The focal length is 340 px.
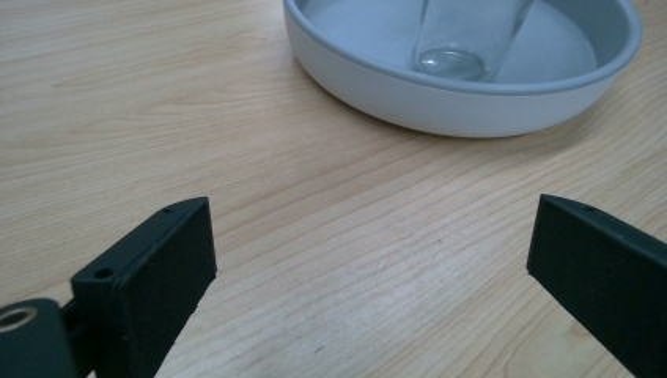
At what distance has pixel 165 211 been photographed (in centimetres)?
8.5

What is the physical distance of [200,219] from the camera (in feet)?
0.28

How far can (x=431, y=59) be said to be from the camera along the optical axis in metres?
0.21

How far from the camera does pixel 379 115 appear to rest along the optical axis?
0.21 m

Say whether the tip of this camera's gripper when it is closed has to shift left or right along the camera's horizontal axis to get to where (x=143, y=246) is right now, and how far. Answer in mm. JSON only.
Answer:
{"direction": "left", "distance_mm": 49}

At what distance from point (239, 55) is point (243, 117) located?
72 millimetres

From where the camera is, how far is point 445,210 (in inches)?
7.33

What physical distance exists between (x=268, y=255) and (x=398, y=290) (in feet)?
0.21

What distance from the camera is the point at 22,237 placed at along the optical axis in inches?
6.59

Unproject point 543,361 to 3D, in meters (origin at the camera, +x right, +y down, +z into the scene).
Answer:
(0.089, 0.073, 0.142)

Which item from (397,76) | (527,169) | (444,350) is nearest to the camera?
(444,350)

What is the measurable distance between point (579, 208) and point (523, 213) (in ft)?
0.38

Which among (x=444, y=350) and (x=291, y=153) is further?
(x=291, y=153)

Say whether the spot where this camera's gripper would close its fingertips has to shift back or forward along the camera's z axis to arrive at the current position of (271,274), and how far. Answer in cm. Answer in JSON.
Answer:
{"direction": "forward", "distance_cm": 4.9}

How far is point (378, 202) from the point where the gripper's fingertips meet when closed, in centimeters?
7.7

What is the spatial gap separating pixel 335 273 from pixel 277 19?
0.24 m

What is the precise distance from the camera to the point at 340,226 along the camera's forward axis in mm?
178

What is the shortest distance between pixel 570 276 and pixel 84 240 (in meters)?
0.20

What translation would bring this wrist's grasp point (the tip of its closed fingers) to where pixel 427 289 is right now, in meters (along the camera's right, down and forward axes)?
(0.034, 0.041, 0.047)

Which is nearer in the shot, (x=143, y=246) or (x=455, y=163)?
(x=143, y=246)

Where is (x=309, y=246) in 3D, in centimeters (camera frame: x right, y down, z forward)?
(-1.1, 2.9, 17.0)

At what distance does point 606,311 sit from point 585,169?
172 millimetres

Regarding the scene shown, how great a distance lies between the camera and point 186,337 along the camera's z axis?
0.14 m

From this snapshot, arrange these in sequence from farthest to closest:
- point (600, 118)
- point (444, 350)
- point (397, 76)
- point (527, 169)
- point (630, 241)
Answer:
point (600, 118) → point (527, 169) → point (397, 76) → point (444, 350) → point (630, 241)

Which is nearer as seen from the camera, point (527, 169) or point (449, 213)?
point (449, 213)

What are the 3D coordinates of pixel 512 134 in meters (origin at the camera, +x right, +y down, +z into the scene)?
(0.108, -0.032, 0.204)

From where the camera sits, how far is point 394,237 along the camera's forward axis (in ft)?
0.57
